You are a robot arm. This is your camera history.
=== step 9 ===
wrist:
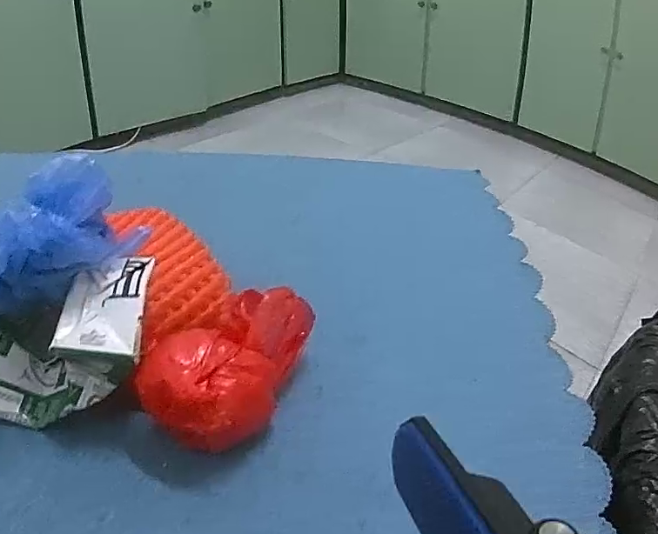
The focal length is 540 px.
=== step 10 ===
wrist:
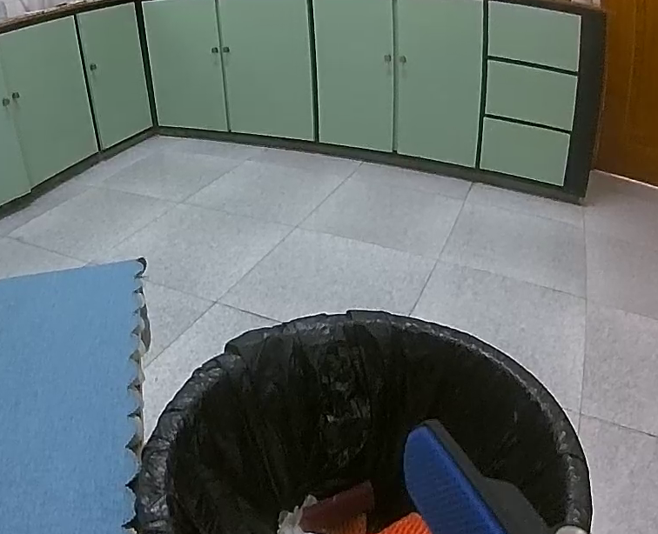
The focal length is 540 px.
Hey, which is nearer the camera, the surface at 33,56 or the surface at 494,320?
the surface at 494,320
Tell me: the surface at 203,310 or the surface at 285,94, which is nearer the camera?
the surface at 203,310
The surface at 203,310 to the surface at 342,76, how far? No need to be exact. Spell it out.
one thousand two hundred nineteen millimetres
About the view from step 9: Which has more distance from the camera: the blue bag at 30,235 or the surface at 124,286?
the surface at 124,286
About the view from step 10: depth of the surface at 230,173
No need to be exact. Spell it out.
two thousand one hundred forty-five millimetres
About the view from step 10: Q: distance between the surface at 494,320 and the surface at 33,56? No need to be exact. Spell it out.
one thousand nine hundred fourteen millimetres
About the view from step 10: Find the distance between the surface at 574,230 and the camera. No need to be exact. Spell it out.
one thousand seven hundred eighty-seven millimetres
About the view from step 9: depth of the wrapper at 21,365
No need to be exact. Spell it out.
two hundred twenty millimetres
